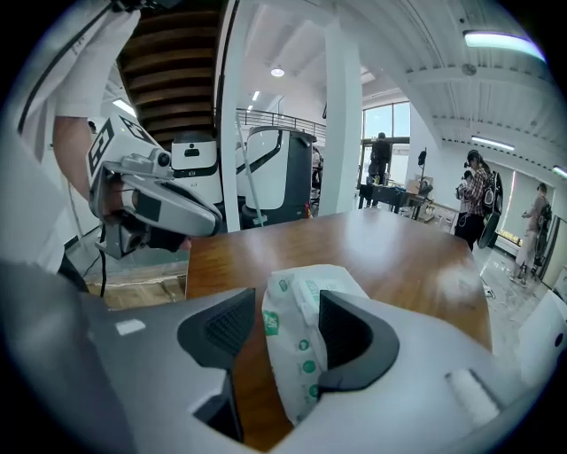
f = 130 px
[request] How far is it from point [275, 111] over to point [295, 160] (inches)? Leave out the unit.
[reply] 264.7
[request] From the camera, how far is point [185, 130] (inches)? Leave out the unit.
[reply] 69.1
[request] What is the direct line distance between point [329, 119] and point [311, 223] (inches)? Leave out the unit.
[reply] 41.3
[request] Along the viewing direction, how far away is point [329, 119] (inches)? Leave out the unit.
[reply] 36.8
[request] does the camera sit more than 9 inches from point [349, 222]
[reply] Yes
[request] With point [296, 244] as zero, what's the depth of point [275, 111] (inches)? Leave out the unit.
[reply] 205.7
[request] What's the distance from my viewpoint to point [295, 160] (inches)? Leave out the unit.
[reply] 48.2
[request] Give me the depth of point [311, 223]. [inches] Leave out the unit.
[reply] 18.4
